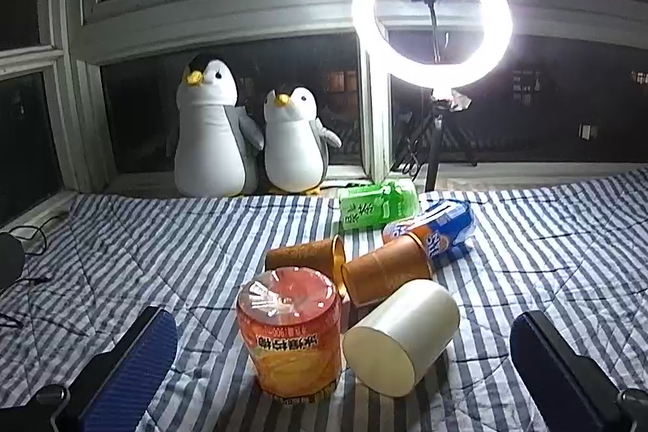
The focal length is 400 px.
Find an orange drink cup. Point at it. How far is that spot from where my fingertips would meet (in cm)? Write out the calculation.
Where the fingertips would meet: pixel (345, 306), depth ≈ 12.9 cm
Orange drink cup: pixel (292, 333), depth ≈ 29.4 cm
Ahead = object depth - fingertip depth = 29.4 - 12.9 = 16.5 cm
Right of the fingertips ≈ -3.9 cm
Down from the fingertips ≈ 6.9 cm
Straight-line distance = √(ahead² + right² + down²) = √(16.5² + (-3.9)² + 6.9²) = 18.3 cm
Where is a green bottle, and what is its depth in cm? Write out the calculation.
Location: (380, 206)
Edges: (340, 212), (417, 198)
Size in pixels = √((417 - 340)² + (212 - 198)²) = 78 px
Actual size ≈ 12.4 cm
Distance from the camera = focal length × actual size / size in pixels = 400 × 12.4 / 78 = 63.6 cm
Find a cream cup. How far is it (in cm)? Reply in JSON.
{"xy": [402, 337], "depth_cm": 31.2}
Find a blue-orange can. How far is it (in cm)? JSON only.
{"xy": [435, 232], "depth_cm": 51.3}
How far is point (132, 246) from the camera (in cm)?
61.6
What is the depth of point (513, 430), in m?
0.275
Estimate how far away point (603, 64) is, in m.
0.774
